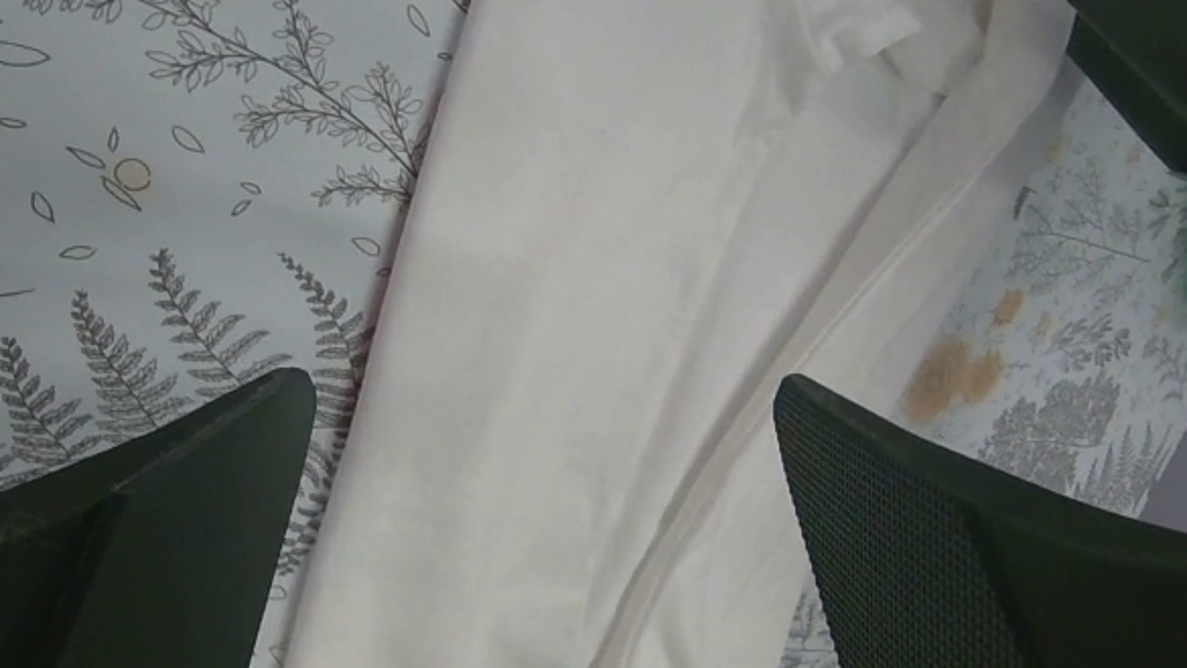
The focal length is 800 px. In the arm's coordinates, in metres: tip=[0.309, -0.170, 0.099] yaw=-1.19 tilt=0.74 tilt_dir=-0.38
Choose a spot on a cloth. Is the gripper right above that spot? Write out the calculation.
Cloth: at (556, 573)
Spot straight below the gripper: (375, 267)
Error right in the picture ≈ 0.061 m
Error up in the picture ≈ -0.130 m
Picture right, in the arm's axes = (cos(yaw), sin(yaw)) = (cos(-1.19), sin(-1.19)) = (0.372, -0.928)
Picture up, in the arm's axes = (-sin(yaw), cos(yaw)) = (0.928, 0.372)
Move = error right × picture right + error up × picture up = 0.061 × (0.372, -0.928) + (-0.130) × (0.928, 0.372) = (-0.098, -0.105) m
Goal = tip + move = (0.309, -0.170) + (-0.098, -0.105) = (0.211, -0.275) m
Length of the move = √((-0.098)² + (-0.105)²) = 0.144 m
Lined up (within 0.02 m)? 0.144 ≥ 0.02, so no
